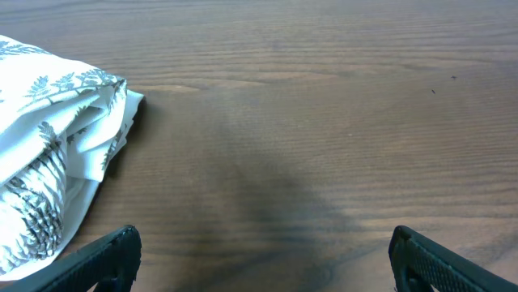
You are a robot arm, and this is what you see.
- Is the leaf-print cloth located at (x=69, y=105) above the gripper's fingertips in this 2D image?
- Yep.
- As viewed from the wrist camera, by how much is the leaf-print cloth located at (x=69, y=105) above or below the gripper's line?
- Up by 25 millimetres.
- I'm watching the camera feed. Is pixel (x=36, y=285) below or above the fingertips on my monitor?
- Below.
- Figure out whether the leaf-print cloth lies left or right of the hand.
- Left.
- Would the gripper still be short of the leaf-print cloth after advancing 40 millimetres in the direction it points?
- Yep.
